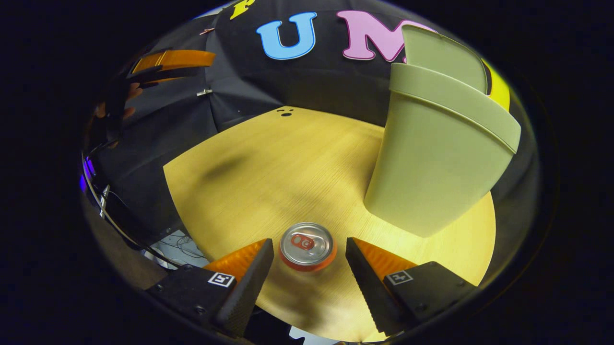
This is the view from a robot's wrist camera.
Prompt: What distance separates the point at <281, 216> from the camera? Measure in inches. Digits only.
Response: 10.8

Prompt: Tell me the distance between the camera and the round wooden table seen at <269, 163>. Measure in inches. Digits only.
Response: 15.7

Prompt: How far back from the lens is the point at <249, 281>? Measure in inches. Digits only.
Response: 2.9

Prompt: Which of these two is further from the camera: the garbage bin seen at <431, 163>, the point at <293, 97>?
Response: point at <293, 97>

Prompt: What's the camera depth reading for the point at <352, 151>? Measure in inches. Digits only.
Response: 16.9

Prompt: What distance is the point at <254, 183> from the camera at? Measure in inches. Digits only.
Response: 13.4

Prompt: How far off is the point at <406, 221> from whoever took this picture? Measure in inches. Digits only.
Response: 8.8

